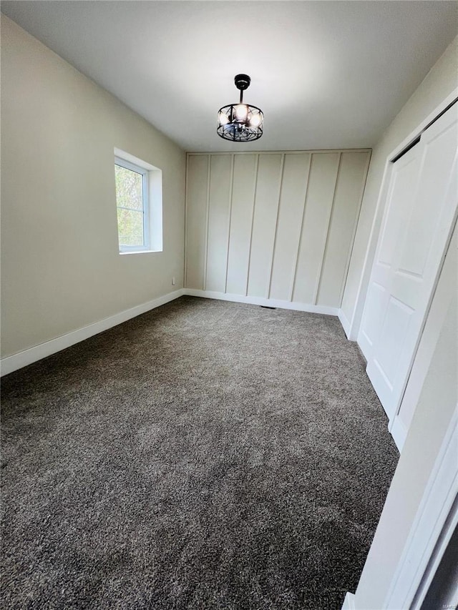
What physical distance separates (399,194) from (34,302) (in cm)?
331

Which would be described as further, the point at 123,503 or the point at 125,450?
the point at 125,450

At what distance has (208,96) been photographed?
2.36 metres

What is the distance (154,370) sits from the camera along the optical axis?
7.02 ft

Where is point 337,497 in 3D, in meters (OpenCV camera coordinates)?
(0.52, 0.93, 1.18)

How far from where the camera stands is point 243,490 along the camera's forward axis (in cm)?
118

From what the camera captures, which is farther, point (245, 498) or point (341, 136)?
point (341, 136)

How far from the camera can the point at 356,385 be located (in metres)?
2.09

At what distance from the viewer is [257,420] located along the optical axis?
1.65 m

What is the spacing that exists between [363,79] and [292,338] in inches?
98.3

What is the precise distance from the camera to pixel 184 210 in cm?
429

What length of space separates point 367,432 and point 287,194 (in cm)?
340

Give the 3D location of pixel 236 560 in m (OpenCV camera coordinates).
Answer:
(0.03, 0.97, 0.92)

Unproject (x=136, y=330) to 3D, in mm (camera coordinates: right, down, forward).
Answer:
(-1128, 305, 2957)

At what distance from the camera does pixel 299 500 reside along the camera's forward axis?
45.4 inches

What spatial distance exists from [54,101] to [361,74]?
2.50m

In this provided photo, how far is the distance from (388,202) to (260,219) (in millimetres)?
1939

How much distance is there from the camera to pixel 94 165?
2.42 meters

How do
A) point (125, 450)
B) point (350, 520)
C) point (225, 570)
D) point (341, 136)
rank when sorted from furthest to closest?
1. point (341, 136)
2. point (125, 450)
3. point (350, 520)
4. point (225, 570)

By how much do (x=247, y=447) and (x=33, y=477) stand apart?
1088mm

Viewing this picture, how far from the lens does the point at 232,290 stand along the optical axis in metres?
4.44

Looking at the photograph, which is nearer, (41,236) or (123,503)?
(123,503)

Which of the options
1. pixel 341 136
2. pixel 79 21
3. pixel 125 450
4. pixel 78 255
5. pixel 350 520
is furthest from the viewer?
pixel 341 136
